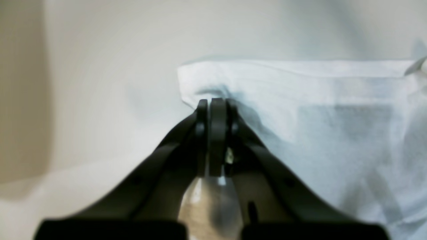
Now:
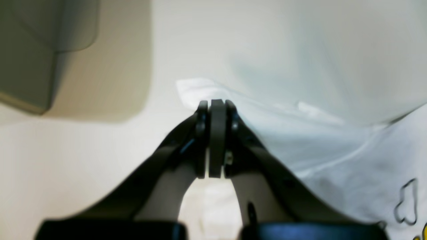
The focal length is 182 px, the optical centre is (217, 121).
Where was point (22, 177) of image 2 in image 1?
out of view
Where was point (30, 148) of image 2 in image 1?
out of view
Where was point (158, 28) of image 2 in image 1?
out of view
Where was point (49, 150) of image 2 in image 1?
out of view
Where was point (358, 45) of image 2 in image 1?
out of view
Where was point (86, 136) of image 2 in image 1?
out of view
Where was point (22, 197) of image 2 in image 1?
out of view
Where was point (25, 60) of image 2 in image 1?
out of view
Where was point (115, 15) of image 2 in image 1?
out of view
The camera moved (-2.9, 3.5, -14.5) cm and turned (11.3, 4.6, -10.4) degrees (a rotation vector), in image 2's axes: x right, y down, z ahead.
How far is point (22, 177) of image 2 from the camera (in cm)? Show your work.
In image 1: out of view, so can't triangulate
Estimated depth ≈ 23.2 cm
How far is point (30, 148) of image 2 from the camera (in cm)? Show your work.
In image 1: out of view, so can't triangulate
Estimated depth ≈ 24.1 cm
